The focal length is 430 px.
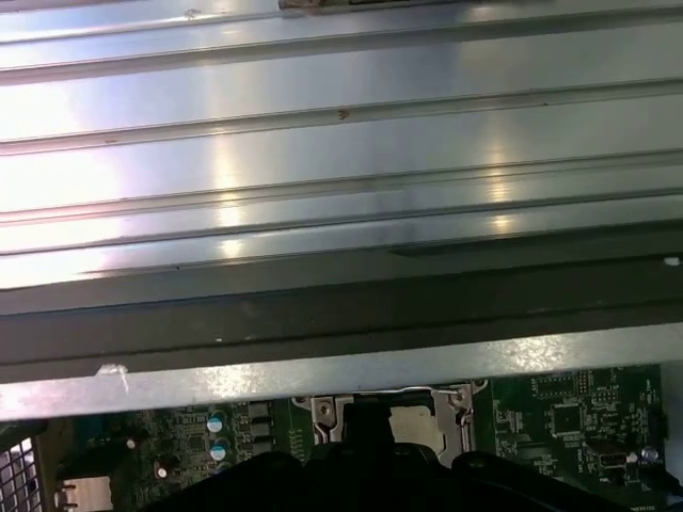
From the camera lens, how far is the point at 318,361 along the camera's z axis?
2.78 inches

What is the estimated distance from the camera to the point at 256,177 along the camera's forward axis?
244 millimetres

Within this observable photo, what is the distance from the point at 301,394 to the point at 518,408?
0.189 m

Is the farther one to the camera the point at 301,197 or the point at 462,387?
the point at 301,197

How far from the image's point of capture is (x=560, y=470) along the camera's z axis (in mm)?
224

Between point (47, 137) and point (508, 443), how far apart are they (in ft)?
1.008

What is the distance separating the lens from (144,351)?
71 millimetres

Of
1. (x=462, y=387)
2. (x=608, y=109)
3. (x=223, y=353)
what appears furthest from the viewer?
(x=608, y=109)

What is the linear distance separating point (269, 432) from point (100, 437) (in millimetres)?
90

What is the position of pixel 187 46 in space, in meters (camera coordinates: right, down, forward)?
(-0.086, -0.121, 0.237)

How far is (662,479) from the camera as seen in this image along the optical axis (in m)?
0.219

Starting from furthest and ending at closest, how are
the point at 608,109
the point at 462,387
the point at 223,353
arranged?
the point at 608,109 > the point at 462,387 > the point at 223,353

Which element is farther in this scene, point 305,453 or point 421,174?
point 421,174

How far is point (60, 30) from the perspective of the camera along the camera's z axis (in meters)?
0.236

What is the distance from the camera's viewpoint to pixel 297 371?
71mm

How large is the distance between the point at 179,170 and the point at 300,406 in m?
0.149

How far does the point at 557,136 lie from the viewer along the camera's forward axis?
241 mm

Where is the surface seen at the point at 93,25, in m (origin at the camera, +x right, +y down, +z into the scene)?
(-0.138, -0.133, 0.236)

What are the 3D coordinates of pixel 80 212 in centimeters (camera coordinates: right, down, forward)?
(-15.0, -2.8, 24.4)

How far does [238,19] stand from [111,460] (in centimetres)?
24.3

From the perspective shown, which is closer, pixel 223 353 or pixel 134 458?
pixel 223 353

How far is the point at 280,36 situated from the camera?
0.236m

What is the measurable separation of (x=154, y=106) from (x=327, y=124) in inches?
3.89
